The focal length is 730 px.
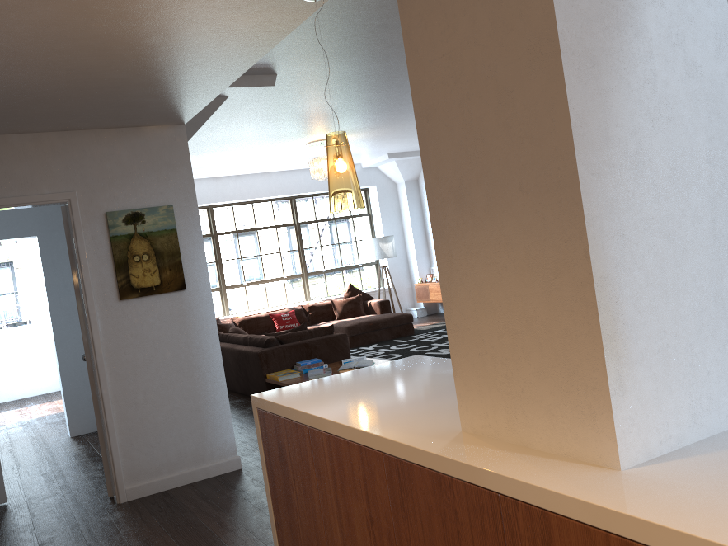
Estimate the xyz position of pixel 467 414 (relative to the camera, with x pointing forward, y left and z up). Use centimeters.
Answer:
(213, -30, -41)

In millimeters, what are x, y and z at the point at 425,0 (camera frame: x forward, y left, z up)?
(2010, -170, 749)

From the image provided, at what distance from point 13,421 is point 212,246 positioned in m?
4.65

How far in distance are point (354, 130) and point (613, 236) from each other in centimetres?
826

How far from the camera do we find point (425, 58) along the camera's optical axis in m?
2.05

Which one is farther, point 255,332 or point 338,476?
point 255,332

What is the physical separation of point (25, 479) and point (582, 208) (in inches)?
221

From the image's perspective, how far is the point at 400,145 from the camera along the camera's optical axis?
469 inches

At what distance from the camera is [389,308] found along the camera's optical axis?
11807 mm

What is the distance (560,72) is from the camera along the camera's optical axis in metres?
1.62

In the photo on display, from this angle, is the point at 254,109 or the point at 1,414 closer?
the point at 254,109

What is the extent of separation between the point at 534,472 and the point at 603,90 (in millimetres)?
895

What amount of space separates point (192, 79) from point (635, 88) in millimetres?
2859

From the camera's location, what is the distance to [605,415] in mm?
1662

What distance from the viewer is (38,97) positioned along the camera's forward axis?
3.89 meters

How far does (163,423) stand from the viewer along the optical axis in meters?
5.02

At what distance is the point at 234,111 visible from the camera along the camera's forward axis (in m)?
6.92

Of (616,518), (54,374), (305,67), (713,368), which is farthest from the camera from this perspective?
(54,374)

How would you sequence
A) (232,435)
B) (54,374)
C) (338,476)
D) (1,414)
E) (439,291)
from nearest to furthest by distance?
(338,476) → (232,435) → (1,414) → (54,374) → (439,291)

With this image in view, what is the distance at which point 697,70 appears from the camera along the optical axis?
1828 millimetres

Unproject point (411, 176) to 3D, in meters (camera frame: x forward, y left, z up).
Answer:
(13.66, -0.89, 1.81)

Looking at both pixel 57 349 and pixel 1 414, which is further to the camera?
pixel 1 414

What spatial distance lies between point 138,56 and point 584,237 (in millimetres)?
2577
